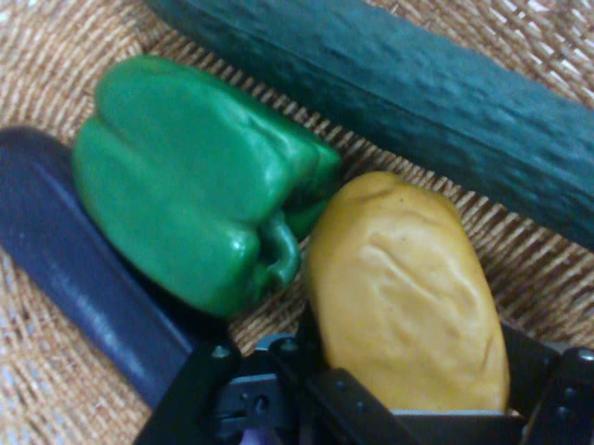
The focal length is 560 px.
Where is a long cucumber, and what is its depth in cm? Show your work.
Location: (445, 92)
Endpoints: (365, 137), (419, 27)
Size in pixels = √((419 − 365)² + (137 − 27)²) = 123 px
Real size ≈ 3.7 cm
Distance = focal length × real size / size in pixels = 560 × 3.7 / 123 = 16.8 cm
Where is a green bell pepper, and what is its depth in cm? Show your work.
Location: (195, 177)
Endpoints: (84, 125), (297, 244)
Size in pixels = √((297 − 84)² + (244 − 125)²) = 244 px
Real size ≈ 7.9 cm
Distance = focal length × real size / size in pixels = 560 × 7.9 / 244 = 18.1 cm
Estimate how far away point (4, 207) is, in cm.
19.7
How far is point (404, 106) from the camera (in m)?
0.17
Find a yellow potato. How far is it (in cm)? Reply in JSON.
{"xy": [404, 297], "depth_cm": 13.3}
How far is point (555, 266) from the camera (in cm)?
20.1
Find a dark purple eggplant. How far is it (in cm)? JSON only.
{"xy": [66, 251], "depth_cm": 19.2}
